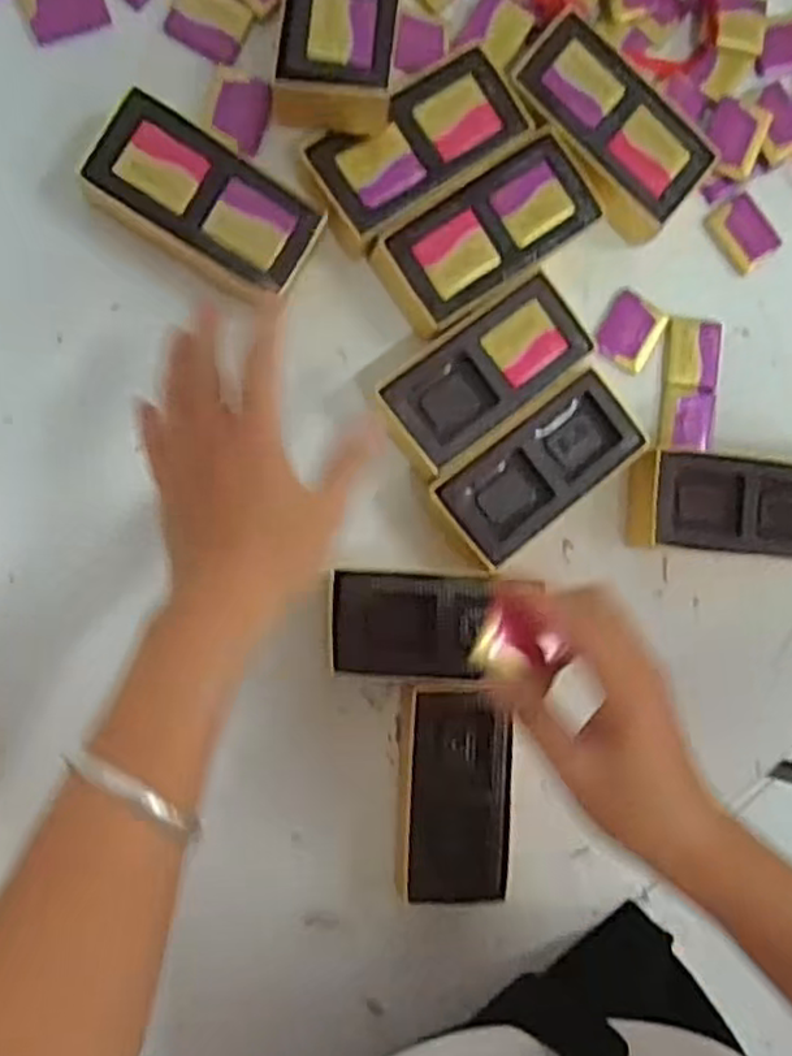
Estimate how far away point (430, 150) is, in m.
0.43
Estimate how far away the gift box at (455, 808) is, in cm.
45.2
